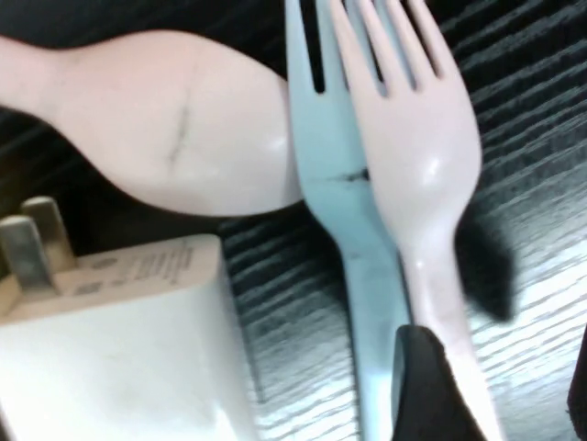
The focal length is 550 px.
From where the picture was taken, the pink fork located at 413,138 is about 0.104 meters away.
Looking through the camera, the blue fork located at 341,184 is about 0.109 meters away.
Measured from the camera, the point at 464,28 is 0.113 meters away.
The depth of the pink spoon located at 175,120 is 0.103 meters.
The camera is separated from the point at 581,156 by 0.124 meters.
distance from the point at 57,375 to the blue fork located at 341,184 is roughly 0.063 meters
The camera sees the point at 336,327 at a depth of 0.134 meters.
